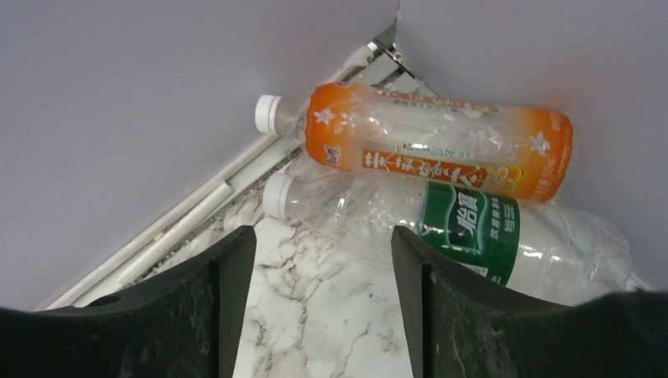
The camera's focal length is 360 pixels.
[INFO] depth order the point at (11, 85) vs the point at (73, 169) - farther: point at (73, 169)
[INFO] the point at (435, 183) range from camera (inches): 9.1
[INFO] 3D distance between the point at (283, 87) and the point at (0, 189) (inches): 7.6
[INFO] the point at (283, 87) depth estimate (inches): 11.6
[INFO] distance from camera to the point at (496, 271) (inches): 8.0
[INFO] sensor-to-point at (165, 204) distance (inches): 11.8
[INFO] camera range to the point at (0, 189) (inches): 7.7
